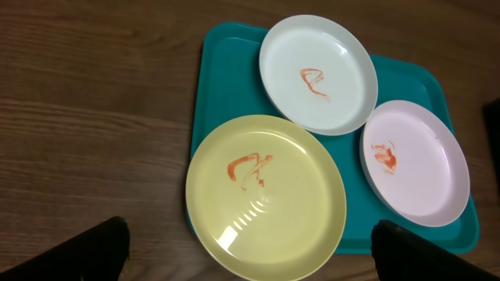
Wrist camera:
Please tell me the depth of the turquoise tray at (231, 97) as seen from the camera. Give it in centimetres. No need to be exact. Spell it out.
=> thirty-four centimetres
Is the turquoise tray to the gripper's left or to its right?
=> left
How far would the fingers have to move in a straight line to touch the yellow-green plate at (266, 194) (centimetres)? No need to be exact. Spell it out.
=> twenty centimetres
